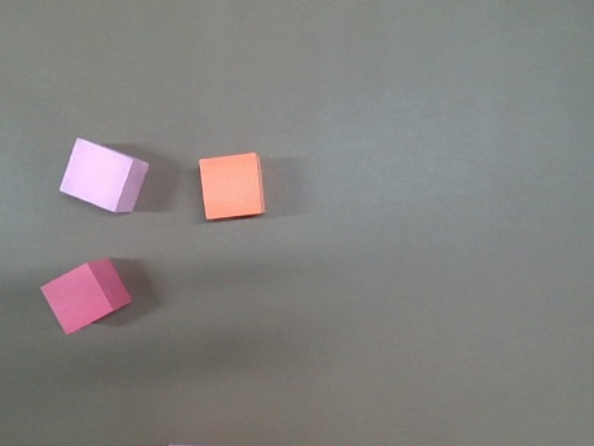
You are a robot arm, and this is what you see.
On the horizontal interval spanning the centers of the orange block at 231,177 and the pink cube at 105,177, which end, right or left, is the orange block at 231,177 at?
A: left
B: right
B

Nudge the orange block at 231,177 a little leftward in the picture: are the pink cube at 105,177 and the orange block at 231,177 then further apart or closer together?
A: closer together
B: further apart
A

